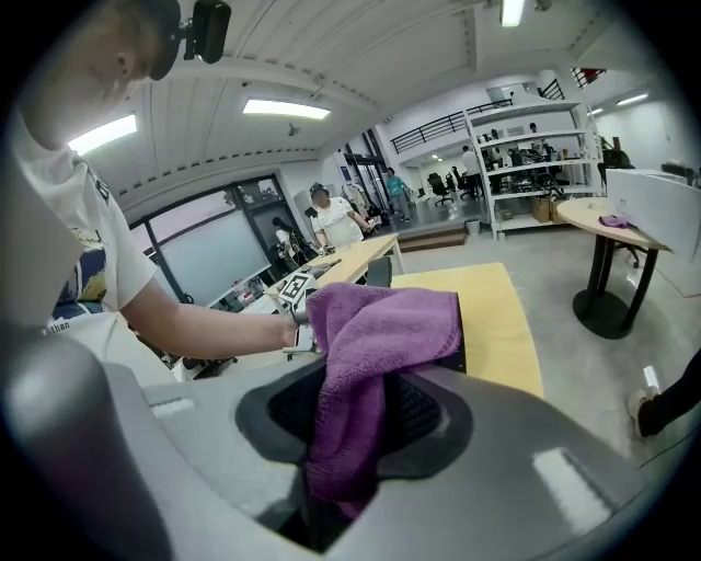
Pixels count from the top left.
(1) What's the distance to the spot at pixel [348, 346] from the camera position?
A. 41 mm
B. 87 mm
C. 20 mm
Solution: B.
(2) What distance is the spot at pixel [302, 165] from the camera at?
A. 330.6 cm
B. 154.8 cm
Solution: A.
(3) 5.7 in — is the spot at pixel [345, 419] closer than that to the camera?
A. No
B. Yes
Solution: B.
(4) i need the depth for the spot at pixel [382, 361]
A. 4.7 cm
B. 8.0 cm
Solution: B.
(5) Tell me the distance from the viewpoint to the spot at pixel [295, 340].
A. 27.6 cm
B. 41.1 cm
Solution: A.
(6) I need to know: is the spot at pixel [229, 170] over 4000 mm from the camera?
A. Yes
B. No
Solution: B.
